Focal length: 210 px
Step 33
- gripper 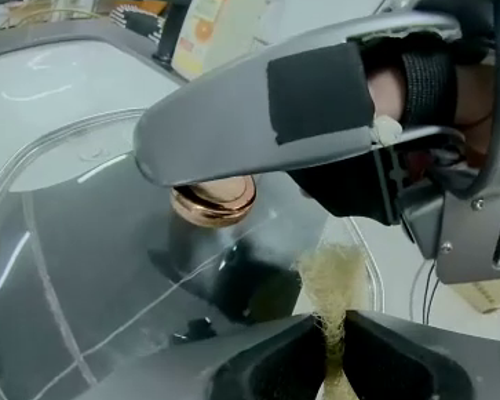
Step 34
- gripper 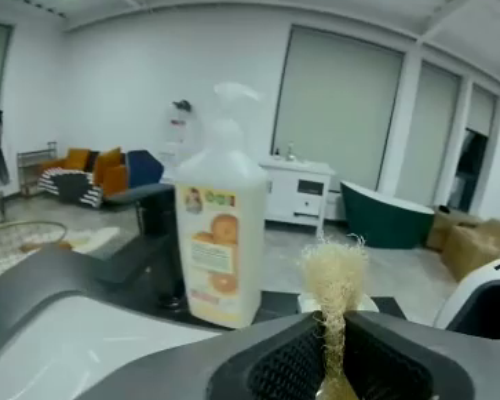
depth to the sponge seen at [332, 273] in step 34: 94mm.
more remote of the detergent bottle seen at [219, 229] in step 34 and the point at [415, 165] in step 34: The point at [415, 165] in step 34.
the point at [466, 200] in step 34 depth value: 2287mm.
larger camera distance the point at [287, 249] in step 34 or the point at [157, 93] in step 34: The point at [157, 93] in step 34.
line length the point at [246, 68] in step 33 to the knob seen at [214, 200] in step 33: 64mm.
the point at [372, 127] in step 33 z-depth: 51mm.
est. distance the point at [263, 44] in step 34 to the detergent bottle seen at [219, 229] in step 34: 3096mm.
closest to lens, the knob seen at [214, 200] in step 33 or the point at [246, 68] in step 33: The point at [246, 68] in step 33.
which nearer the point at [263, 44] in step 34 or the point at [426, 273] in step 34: The point at [426, 273] in step 34.
